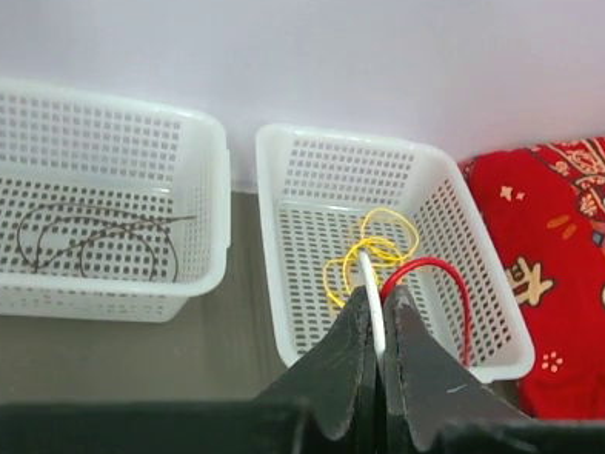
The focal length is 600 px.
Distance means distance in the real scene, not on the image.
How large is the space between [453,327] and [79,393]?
0.40 meters

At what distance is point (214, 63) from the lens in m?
0.70

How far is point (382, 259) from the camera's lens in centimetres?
75.5

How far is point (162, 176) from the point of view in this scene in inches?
29.39

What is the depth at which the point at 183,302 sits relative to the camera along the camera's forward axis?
1.967 ft

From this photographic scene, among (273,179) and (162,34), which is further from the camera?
(273,179)

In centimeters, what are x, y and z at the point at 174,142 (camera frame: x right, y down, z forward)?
(-14.6, -9.9, 72.3)

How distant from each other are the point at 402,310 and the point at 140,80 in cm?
64.0

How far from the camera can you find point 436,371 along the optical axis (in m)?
0.09

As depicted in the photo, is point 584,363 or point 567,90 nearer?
point 584,363

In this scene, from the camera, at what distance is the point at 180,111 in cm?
70.9

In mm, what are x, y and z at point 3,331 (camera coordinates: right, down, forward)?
(-272, 96, 588)

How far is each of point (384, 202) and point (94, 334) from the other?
40.1 cm

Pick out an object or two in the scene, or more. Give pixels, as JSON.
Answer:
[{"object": "white cable", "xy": [371, 276]}, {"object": "red cable", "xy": [428, 262]}]

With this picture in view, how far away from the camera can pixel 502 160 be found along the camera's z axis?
2.622 ft

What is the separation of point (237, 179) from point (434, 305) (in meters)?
0.30

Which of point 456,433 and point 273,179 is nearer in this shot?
point 456,433

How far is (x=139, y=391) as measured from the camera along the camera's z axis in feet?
1.89
